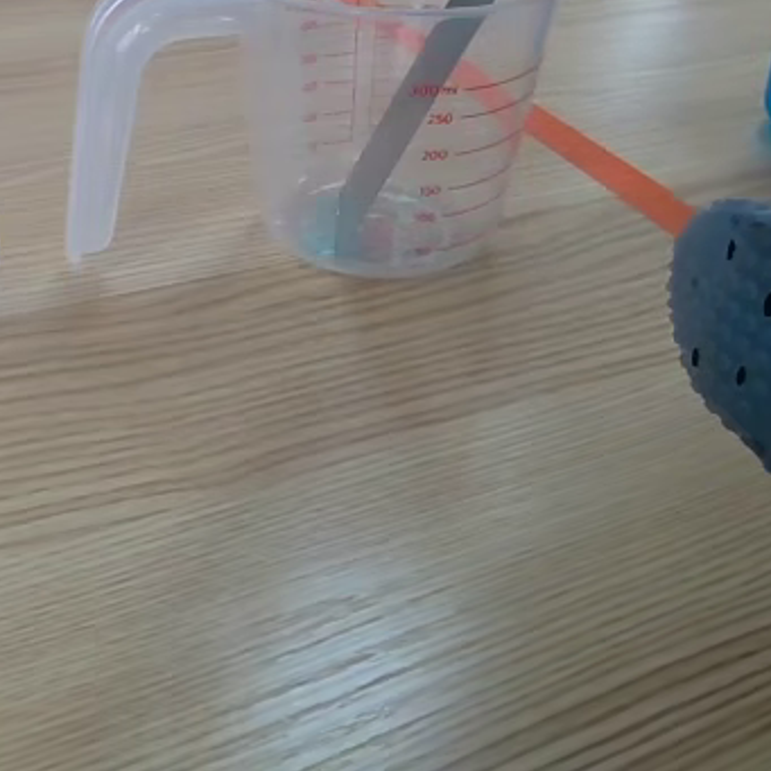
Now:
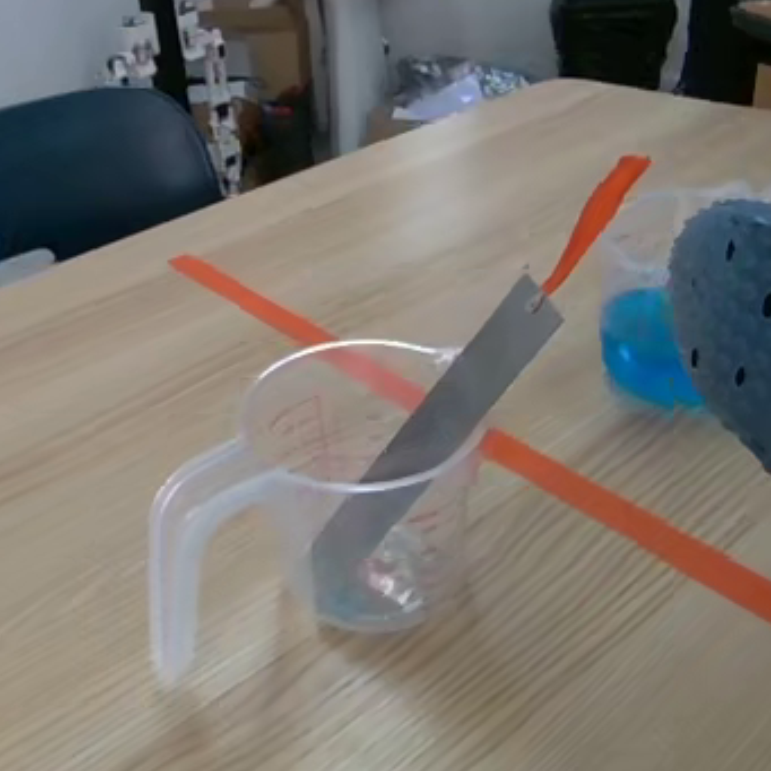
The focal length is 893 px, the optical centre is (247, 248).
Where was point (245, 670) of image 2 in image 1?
[175, 277]
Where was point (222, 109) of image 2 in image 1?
out of view
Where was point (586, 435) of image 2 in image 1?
[710, 171]
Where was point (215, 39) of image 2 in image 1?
out of view
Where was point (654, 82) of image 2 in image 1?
out of view
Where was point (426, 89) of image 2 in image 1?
out of view
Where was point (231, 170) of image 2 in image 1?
out of view
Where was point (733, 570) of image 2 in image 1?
out of view
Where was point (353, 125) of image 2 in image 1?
out of view
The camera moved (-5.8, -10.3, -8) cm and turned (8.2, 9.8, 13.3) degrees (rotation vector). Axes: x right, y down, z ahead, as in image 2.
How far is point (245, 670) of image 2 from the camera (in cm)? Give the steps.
Same point in image 1: (175, 277)
Lens distortion: small
Without the rotation = (175, 277) rotated by (-8.2, -9.8, -13.3) degrees = (41, 443)
Disparity in y = 443 - 670 = -227 px
Pixels from centre = 443 - 248 = 195 px
Depth = (focal length * move down - pixels from centre * move ahead) / disparity = (893 * (-10.3) - 195 * (-8)) / (-227) = (-9197.9 - (-1560)) / (-227) = -7637.9 / (-227) = 33.6 cm
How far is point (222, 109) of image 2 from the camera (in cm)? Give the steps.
Same point in image 1: out of view, so can't triangulate
Estimated depth ≈ 218.5 cm
